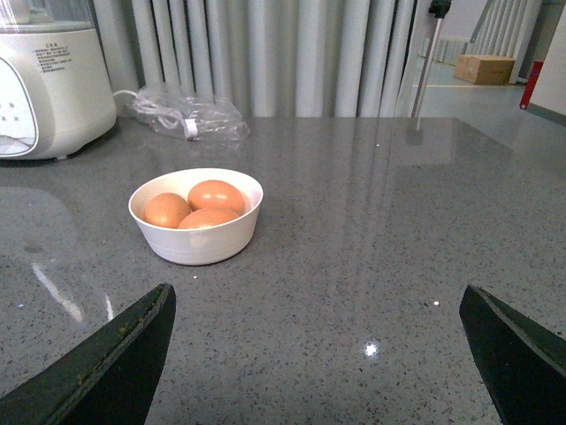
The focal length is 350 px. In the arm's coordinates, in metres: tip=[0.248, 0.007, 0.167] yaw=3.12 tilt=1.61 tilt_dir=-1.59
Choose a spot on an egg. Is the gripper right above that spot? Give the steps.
Egg: at (209, 194)
Spot straight below the gripper: below the picture
Gap right in the picture ≈ -0.084 m
Gap up in the picture ≈ 0.235 m
Picture right, in the arm's axes = (cos(yaw), sin(yaw)) = (cos(3.12), sin(3.12)) = (-1.000, 0.022)
Picture up, in the arm's axes = (-sin(yaw), cos(yaw)) = (-0.022, -1.000)
Move = gap right * picture right + gap up * picture up = -0.084 * (-1.000, 0.022) + 0.235 * (-0.022, -1.000) = (0.079, -0.237) m
New position = tip + move = (0.248, 0.007) + (0.079, -0.237) = (0.327, -0.230) m
Length of the move = sqrt(0.079^2 + (-0.237)^2) = 0.250 m
Lined up (within 0.02 m)? 0.250 >= 0.02, so no
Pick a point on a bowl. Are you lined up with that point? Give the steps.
Bowl: at (191, 247)
Spot straight below the gripper: below the picture
Gap right in the picture ≈ -0.087 m
Gap up in the picture ≈ 0.164 m
Picture right, in the arm's axes = (cos(yaw), sin(yaw)) = (cos(3.12), sin(3.12)) = (-1.000, 0.022)
Picture up, in the arm's axes = (-sin(yaw), cos(yaw)) = (-0.022, -1.000)
Move = gap right * picture right + gap up * picture up = -0.087 * (-1.000, 0.022) + 0.164 * (-0.022, -1.000) = (0.083, -0.166) m
New position = tip + move = (0.248, 0.007) + (0.083, -0.166) = (0.331, -0.159) m
Length of the move = sqrt(0.083^2 + (-0.166)^2) = 0.186 m
Lined up (within 0.02 m)? 0.186 >= 0.02, so no
